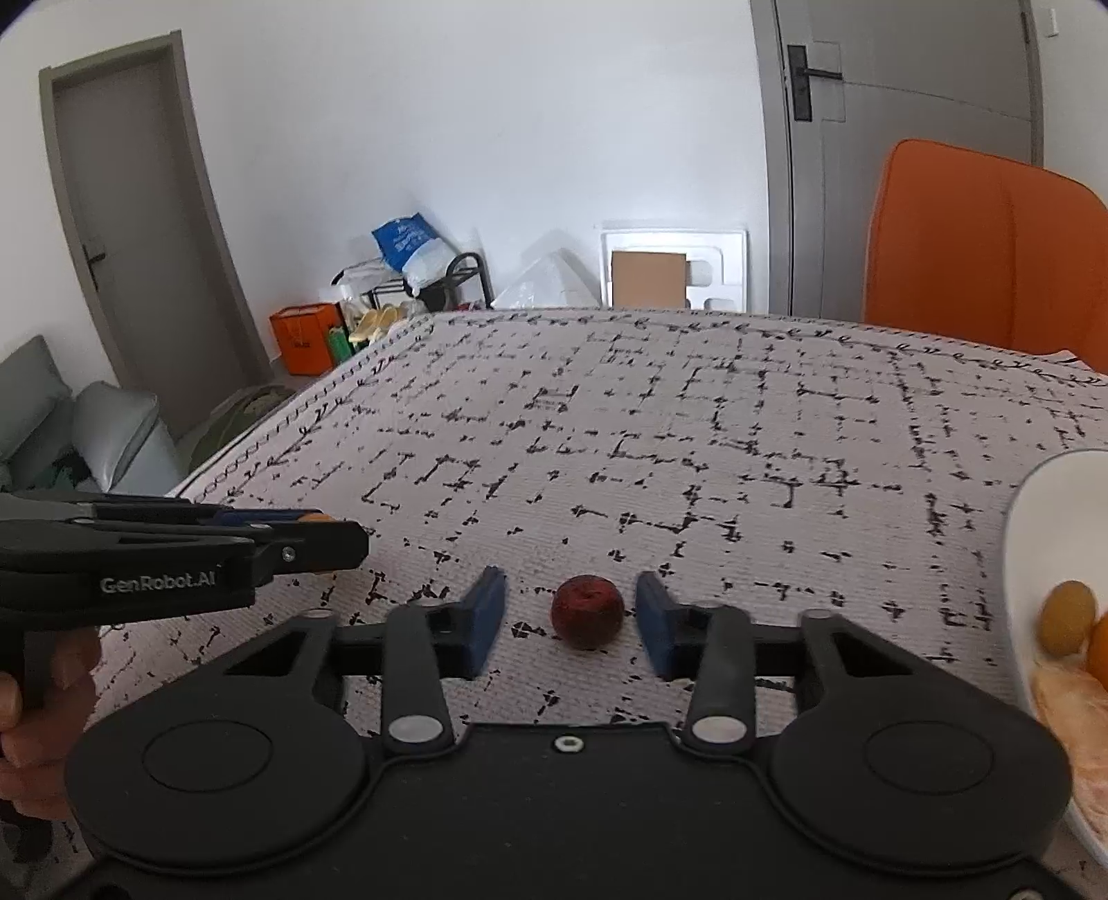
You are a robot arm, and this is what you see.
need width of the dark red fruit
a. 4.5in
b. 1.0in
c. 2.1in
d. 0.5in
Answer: b. 1.0in
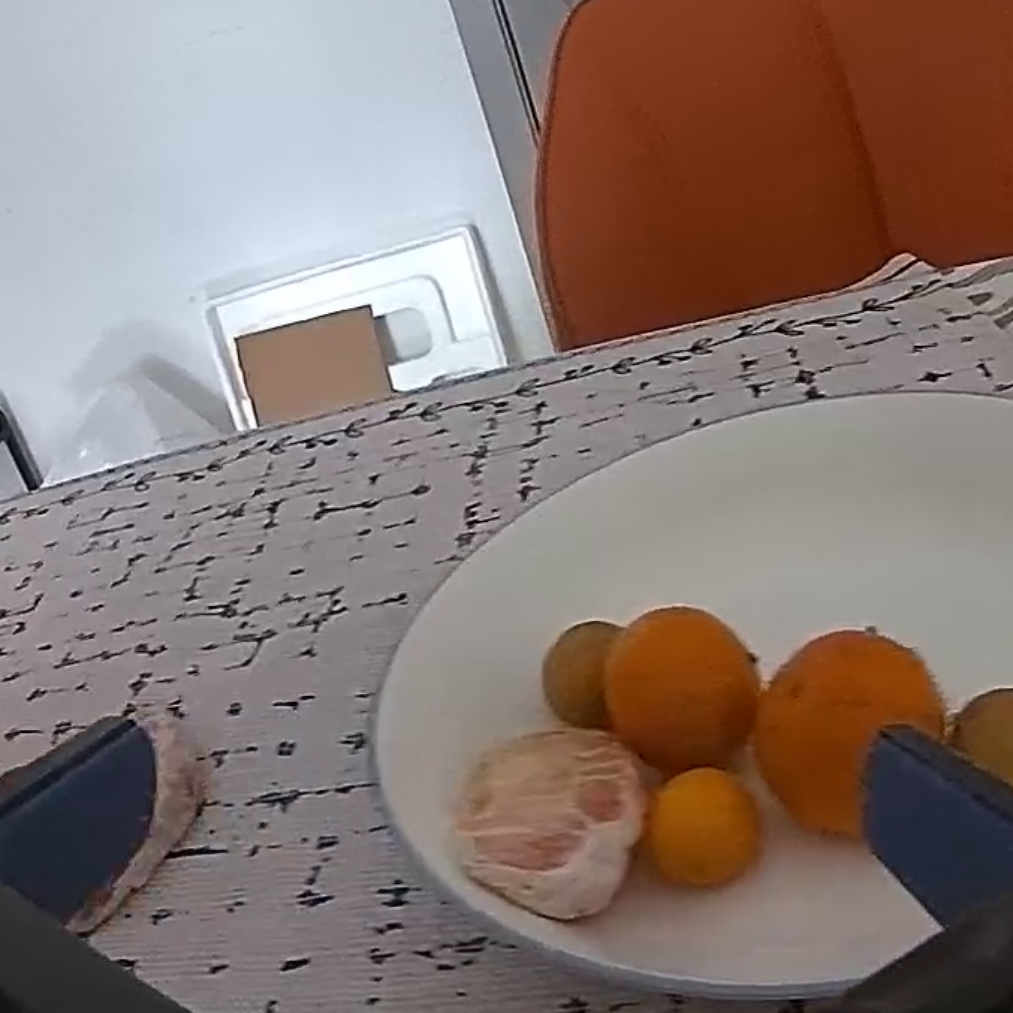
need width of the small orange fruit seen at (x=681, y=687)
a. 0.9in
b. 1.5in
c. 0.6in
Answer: b. 1.5in
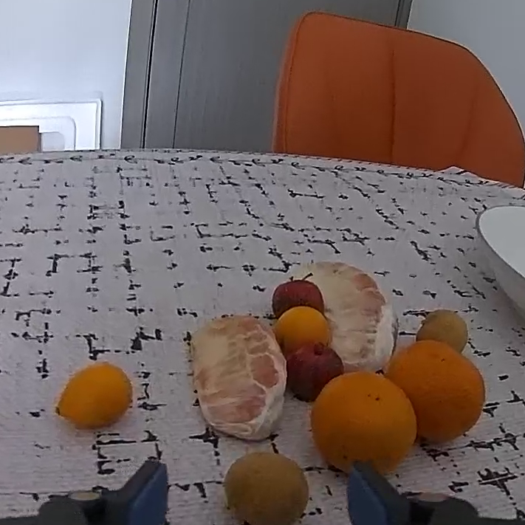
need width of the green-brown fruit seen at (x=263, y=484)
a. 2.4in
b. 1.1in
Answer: b. 1.1in
